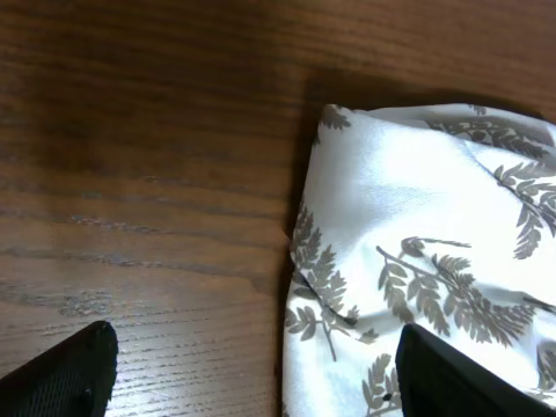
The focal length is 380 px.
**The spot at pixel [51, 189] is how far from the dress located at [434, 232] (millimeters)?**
About 150 mm, straight-line.

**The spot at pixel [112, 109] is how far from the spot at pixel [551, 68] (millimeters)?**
About 247 mm, straight-line.

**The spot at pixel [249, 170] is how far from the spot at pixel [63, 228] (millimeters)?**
About 78 mm, straight-line.

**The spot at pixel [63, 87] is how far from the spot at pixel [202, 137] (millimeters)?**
About 54 mm, straight-line.

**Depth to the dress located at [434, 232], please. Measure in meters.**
It's roughly 0.157 m from the lens.

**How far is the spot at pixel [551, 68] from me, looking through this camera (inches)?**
I'd estimate 9.1 in.

